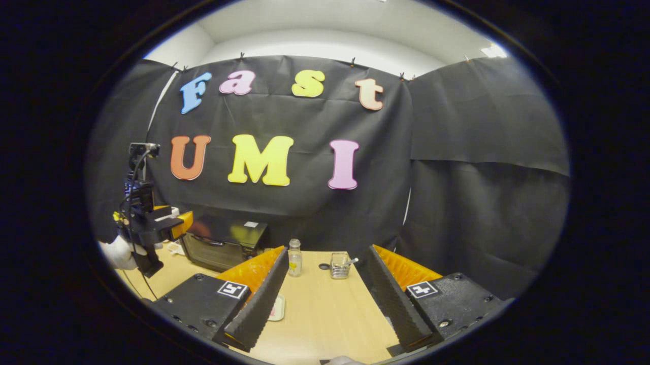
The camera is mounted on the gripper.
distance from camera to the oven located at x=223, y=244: 0.445m
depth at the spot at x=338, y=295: 0.460m
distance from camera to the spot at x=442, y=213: 0.694m
